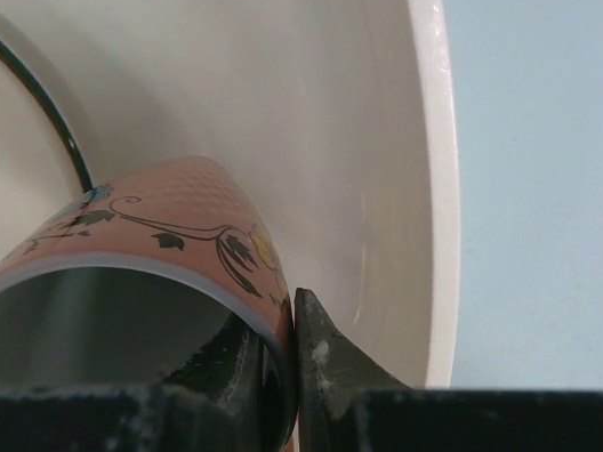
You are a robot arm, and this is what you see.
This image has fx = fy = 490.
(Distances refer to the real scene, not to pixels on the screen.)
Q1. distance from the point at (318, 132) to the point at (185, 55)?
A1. It's about 6.6 centimetres.

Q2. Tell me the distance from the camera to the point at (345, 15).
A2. It's roughly 18.5 centimetres from the lens.

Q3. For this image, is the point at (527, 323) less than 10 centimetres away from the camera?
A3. no

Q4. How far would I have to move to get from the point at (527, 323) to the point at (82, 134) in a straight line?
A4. ~23.3 centimetres

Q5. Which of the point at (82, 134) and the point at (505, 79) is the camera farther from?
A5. It's the point at (82, 134).

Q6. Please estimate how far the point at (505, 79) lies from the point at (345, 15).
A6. Estimated: 6.8 centimetres.

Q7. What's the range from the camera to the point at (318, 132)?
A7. The camera is 21.3 centimetres from the point at (318, 132).

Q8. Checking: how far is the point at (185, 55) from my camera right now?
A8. Roughly 21.0 centimetres from the viewpoint.

